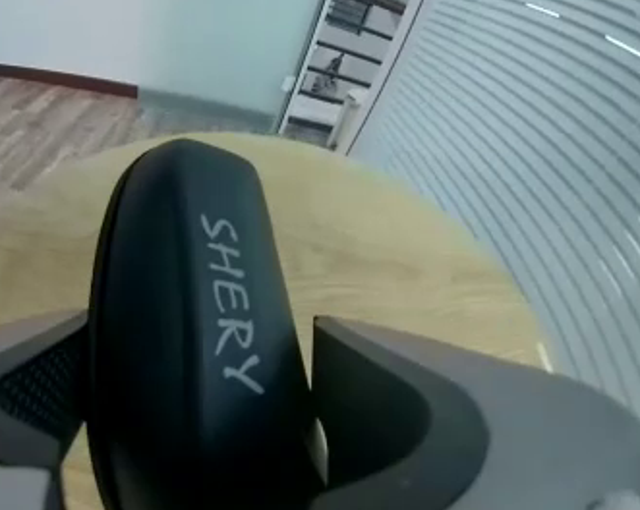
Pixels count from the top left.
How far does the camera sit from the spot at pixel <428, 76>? approximately 59.5cm
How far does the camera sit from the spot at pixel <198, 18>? approximately 112.0cm
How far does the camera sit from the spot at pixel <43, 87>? approximately 110.7cm
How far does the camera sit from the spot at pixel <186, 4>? approximately 103.9cm
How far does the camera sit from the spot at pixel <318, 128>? approximately 198.2cm
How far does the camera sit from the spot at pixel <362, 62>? approximately 178.5cm
